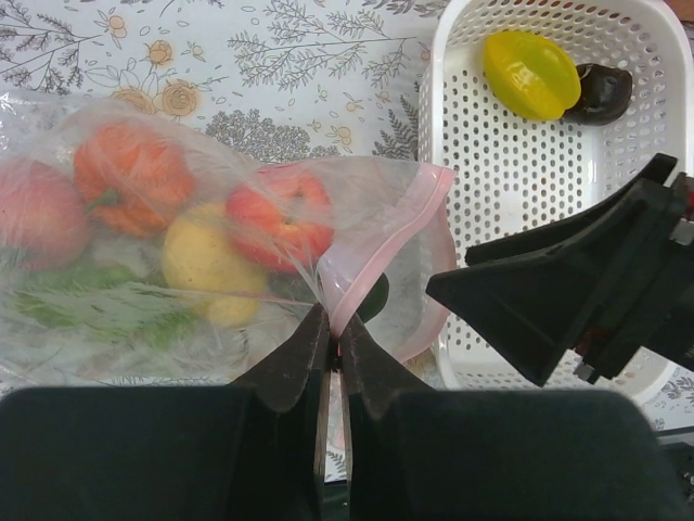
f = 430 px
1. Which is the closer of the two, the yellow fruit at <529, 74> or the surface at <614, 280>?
surface at <614, 280>
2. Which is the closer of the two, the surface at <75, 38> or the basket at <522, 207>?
surface at <75, 38>
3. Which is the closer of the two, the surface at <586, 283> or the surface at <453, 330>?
surface at <586, 283>
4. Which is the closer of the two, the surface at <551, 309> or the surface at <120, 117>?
surface at <551, 309>
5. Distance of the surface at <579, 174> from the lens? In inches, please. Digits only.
17.0
